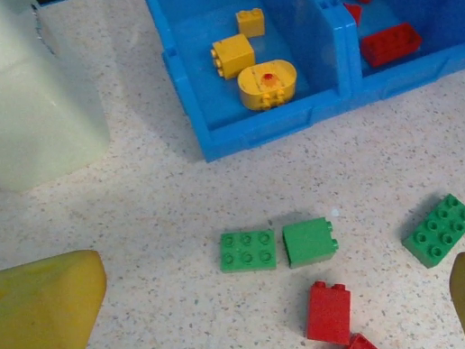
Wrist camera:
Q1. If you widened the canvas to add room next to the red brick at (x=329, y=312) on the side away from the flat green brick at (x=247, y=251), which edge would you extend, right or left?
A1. Right

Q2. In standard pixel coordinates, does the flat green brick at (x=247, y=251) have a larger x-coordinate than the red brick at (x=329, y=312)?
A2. No

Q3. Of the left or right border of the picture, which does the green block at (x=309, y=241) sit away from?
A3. Left

